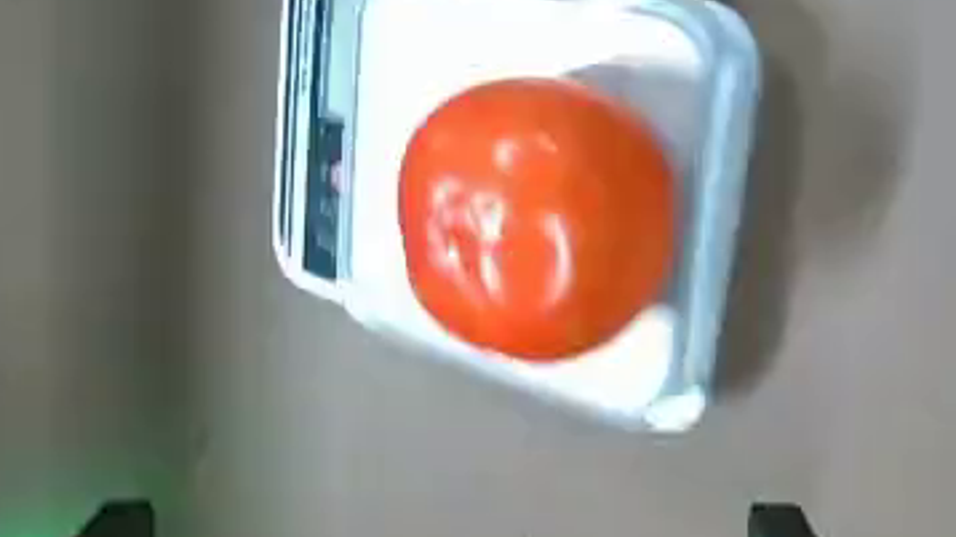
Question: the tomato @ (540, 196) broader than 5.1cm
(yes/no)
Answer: yes

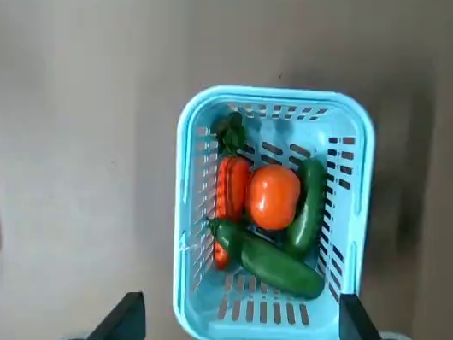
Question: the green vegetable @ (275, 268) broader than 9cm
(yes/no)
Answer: no

